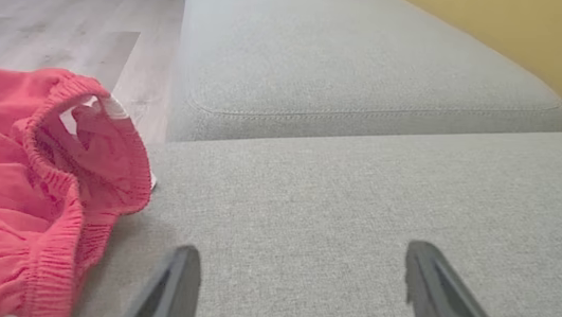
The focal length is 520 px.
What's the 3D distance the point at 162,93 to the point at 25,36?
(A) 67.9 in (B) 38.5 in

(B) 38.5 in

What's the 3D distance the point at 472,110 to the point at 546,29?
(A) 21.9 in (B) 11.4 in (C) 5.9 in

(B) 11.4 in

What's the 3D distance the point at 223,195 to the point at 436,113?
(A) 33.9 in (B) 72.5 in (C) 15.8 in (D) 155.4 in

(C) 15.8 in

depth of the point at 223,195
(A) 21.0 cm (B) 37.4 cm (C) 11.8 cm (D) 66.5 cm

(B) 37.4 cm

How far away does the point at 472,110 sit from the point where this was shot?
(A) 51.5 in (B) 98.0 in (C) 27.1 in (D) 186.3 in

(C) 27.1 in

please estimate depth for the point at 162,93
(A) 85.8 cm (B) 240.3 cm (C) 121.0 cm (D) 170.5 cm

(D) 170.5 cm

